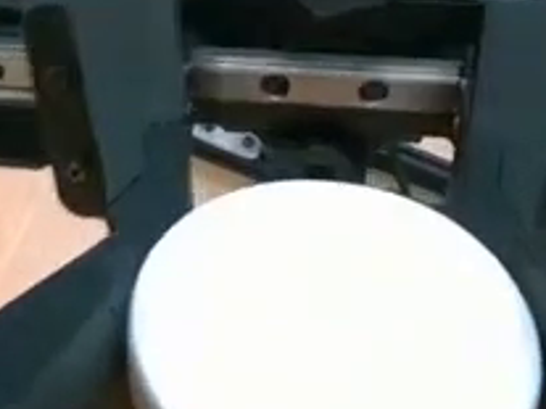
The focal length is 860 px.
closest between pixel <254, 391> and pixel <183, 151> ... Pixel <254, 391>
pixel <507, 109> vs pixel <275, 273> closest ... Pixel <275, 273>
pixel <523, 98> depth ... 14.6 cm
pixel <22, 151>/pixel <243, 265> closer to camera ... Pixel <243, 265>
